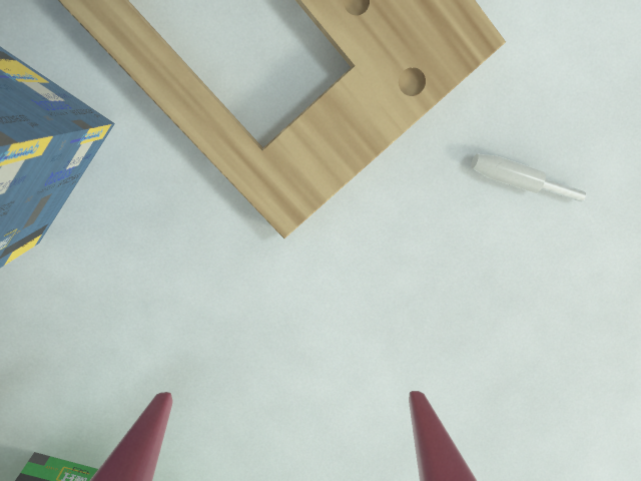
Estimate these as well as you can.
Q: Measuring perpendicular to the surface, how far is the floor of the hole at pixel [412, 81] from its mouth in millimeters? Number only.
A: 3
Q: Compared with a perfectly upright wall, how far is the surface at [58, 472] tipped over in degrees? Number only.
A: 0
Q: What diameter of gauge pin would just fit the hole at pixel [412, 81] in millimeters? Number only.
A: 9
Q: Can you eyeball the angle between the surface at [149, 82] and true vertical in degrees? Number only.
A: 90
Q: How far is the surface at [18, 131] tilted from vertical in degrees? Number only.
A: 0
